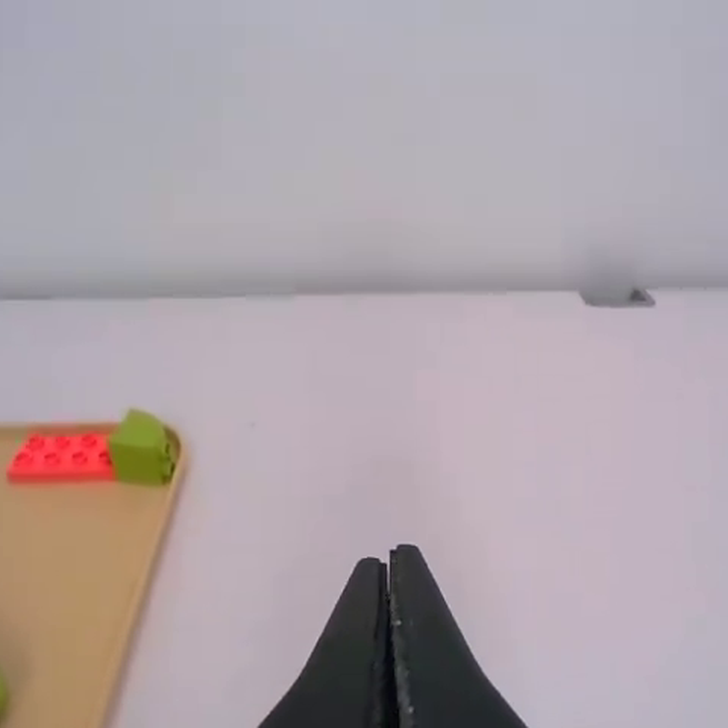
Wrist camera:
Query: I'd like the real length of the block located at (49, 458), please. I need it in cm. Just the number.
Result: 5.8
